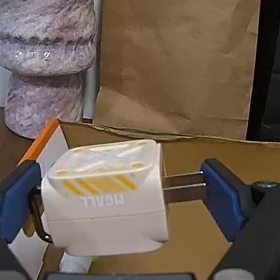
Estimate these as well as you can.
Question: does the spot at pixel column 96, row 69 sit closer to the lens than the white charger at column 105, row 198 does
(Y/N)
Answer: N

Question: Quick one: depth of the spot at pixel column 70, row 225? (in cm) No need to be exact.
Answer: Roughly 13 cm.

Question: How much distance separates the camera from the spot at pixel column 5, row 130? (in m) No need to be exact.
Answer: It's about 0.52 m away.

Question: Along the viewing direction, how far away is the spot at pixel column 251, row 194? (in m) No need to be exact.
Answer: Its depth is about 0.11 m.

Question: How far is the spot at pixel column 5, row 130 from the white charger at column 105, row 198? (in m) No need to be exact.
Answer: ~0.43 m

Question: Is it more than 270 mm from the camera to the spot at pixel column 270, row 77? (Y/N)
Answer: Y

